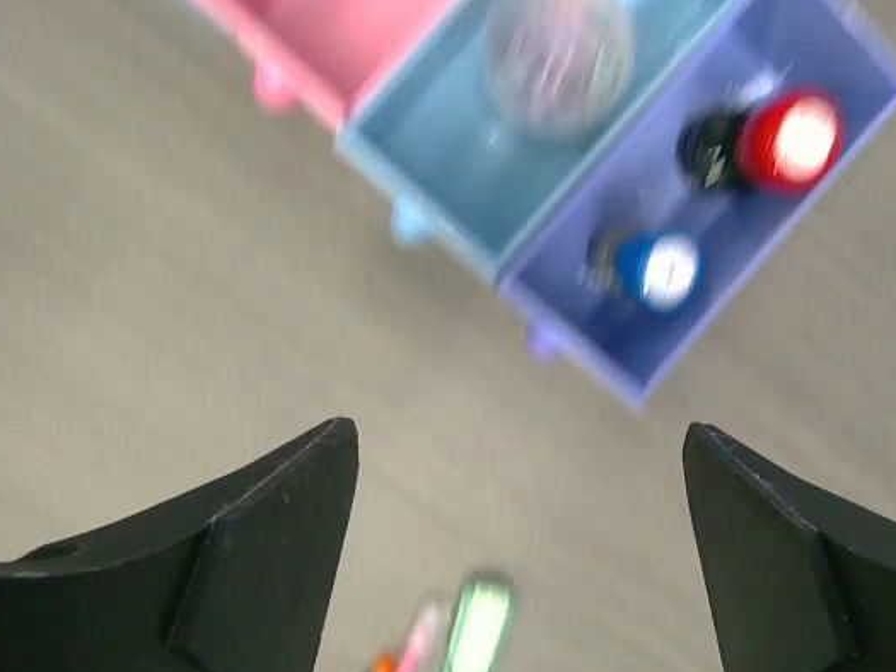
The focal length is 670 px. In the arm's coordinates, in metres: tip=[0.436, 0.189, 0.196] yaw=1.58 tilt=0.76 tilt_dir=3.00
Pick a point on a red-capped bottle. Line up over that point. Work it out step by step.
Red-capped bottle: pixel (779, 147)
Going straight down, the gripper lands at: (472, 345)
Offset right in the image: about 0.108 m
Offset up in the image: about 0.082 m
Image right, in the arm's axes = (cos(yaw), sin(yaw)) = (cos(1.58), sin(1.58)) = (-0.009, 1.000)
Image up, in the arm's axes = (-sin(yaw), cos(yaw)) = (-1.000, -0.009)
Move = offset right * image right + offset up * image up = 0.108 * (-0.009, 1.000) + 0.082 * (-1.000, -0.009) = (-0.083, 0.107) m
New position = tip + move = (0.436, 0.189) + (-0.083, 0.107) = (0.353, 0.296) m
Distance to move = sqrt((-0.083)^2 + 0.107^2) = 0.135 m
Lined up already (within 0.02 m)? 0.135 >= 0.02, so no
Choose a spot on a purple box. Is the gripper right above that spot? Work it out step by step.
Purple box: pixel (802, 33)
Going straight down, the gripper lands at: (472, 345)
Offset right in the image: about 0.134 m
Offset up in the image: about 0.136 m
Image right, in the arm's axes = (cos(yaw), sin(yaw)) = (cos(1.58), sin(1.58)) = (-0.009, 1.000)
Image up, in the arm's axes = (-sin(yaw), cos(yaw)) = (-1.000, -0.009)
Move = offset right * image right + offset up * image up = 0.134 * (-0.009, 1.000) + 0.136 * (-1.000, -0.009) = (-0.137, 0.133) m
New position = tip + move = (0.436, 0.189) + (-0.137, 0.133) = (0.299, 0.322) m
Distance to move = sqrt((-0.137)^2 + 0.133^2) = 0.191 m
Lined up (within 0.02 m)? 0.191 >= 0.02, so no
